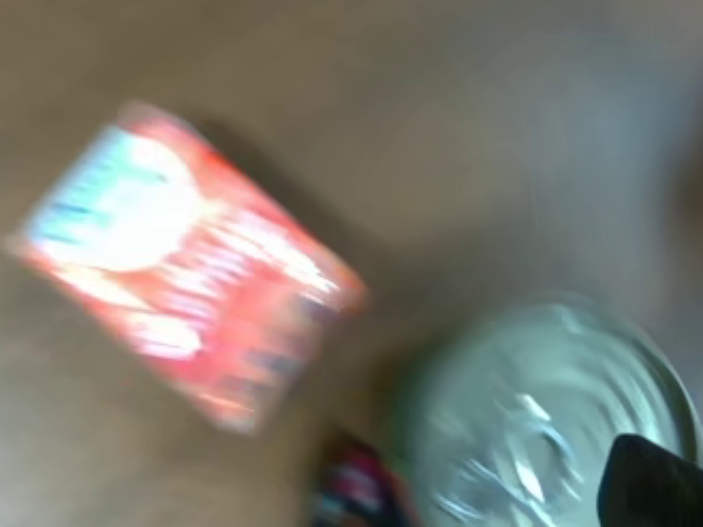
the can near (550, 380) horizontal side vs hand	Right.
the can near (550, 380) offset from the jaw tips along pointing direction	0.07 m.
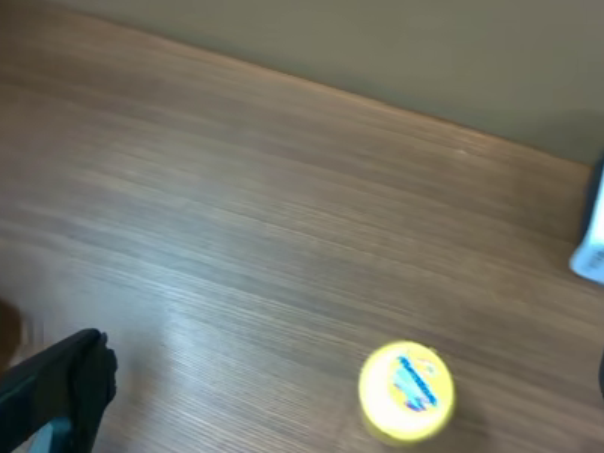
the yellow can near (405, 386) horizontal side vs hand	Right.
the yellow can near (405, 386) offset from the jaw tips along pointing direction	0.13 m.
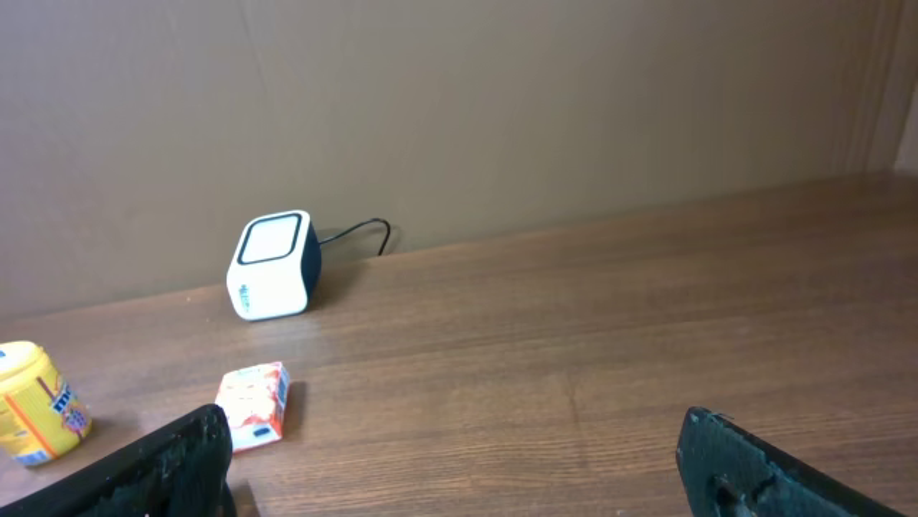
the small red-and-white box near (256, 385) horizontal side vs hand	Left.
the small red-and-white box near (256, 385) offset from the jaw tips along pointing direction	0.23 m.
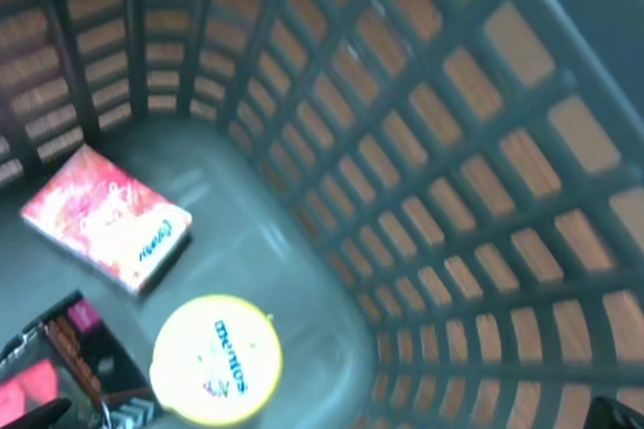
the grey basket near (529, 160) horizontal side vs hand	Right.
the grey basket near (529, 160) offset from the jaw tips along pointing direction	0.10 m.
